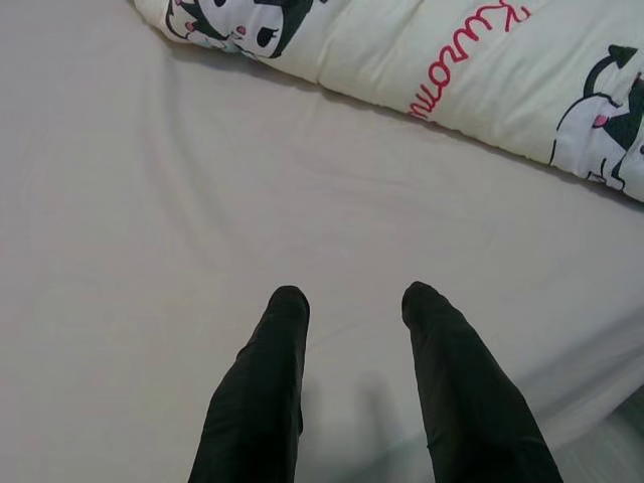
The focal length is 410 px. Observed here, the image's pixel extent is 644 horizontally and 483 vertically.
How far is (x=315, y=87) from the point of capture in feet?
1.40

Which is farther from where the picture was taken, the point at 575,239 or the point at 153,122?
the point at 153,122

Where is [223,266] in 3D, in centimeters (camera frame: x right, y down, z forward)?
(-7.2, 1.8, 29.5)

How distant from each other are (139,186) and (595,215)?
1.207 feet

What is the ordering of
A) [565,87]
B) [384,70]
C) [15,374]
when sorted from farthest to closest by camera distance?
1. [384,70]
2. [565,87]
3. [15,374]

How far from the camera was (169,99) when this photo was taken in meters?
0.43

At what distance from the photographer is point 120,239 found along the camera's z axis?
1.043 feet

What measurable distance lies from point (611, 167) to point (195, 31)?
40.7 centimetres

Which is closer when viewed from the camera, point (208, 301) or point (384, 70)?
point (208, 301)

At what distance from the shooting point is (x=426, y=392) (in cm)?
7.9

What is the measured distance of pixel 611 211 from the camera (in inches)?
12.10

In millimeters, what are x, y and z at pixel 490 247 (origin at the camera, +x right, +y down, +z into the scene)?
(120, 4, 295)

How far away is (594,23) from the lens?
1.028 ft

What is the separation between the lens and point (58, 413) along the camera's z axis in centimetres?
23.9

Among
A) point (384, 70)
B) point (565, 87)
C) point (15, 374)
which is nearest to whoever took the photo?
point (15, 374)

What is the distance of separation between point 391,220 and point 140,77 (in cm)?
34.3

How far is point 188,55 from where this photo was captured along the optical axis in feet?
1.59

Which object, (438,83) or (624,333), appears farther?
(438,83)

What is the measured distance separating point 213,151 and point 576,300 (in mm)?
313

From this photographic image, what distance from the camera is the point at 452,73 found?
0.34m

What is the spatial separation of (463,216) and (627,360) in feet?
0.46

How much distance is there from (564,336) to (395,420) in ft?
0.40

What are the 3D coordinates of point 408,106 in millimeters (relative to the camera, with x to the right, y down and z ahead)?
(76, -123, 373)
